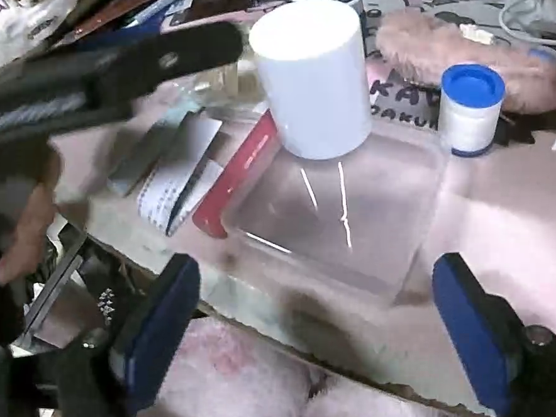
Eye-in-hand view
The direct distance between the small blue-capped jar at <469, 111> and the pink fluffy pouch at <469, 57> works out to 3.8 cm.
The actual length of the white cylinder jar at <312, 82> is close to 6.3 cm.
The camera is separated from the red tube by 17.0 cm.
For the white cylinder jar at <312, 82>, the width is 3.7 cm.
Of the white cylinder jar at <312, 82> and the pink fluffy pouch, the more remote from the camera is the pink fluffy pouch.
